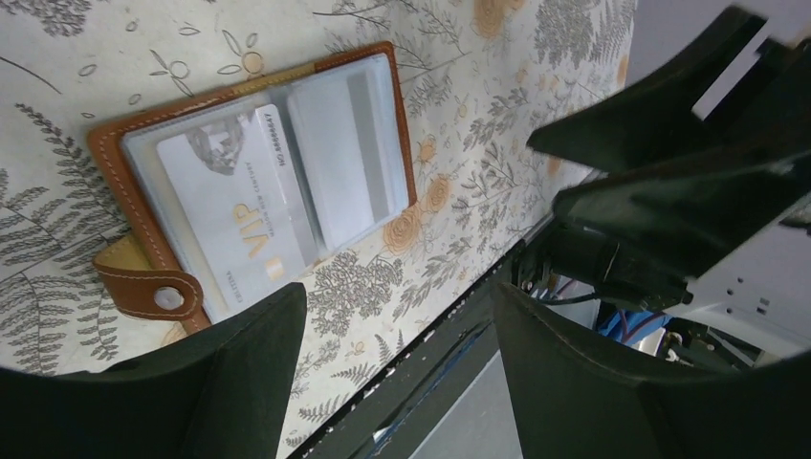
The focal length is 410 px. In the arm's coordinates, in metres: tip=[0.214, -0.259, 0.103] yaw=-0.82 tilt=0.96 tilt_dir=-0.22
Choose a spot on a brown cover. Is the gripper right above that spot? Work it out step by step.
Brown cover: pixel (130, 255)
Spot straight below the gripper: (273, 230)
Error right in the image: about -0.059 m
Error up in the image: about 0.006 m, after correcting for the viewing angle (in raw pixels, the point is below the landing spot)
Image right, in the arm's axes = (cos(yaw), sin(yaw)) = (cos(-0.82), sin(-0.82)) = (0.682, -0.731)
Image up, in the arm's axes = (-sin(yaw), cos(yaw)) = (0.731, 0.682)
Move = error right * image right + error up * image up = -0.059 * (0.682, -0.731) + 0.006 * (0.731, 0.682) = (-0.036, 0.047) m
New position = tip + move = (0.214, -0.259) + (-0.036, 0.047) = (0.178, -0.212) m
Distance to move = sqrt((-0.036)^2 + 0.047^2) = 0.059 m
Lined up (within 0.02 m)? 0.059 >= 0.02, so no
